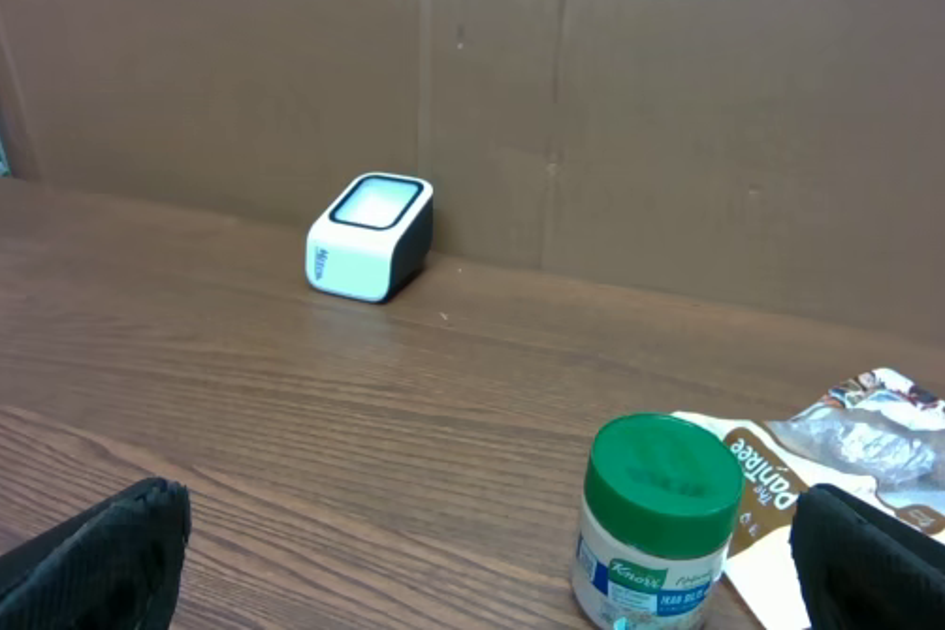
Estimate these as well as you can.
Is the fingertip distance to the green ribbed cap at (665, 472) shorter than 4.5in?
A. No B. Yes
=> A. No
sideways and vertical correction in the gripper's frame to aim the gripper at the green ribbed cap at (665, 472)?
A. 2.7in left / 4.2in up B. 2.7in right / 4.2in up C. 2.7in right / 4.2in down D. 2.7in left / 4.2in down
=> C. 2.7in right / 4.2in down
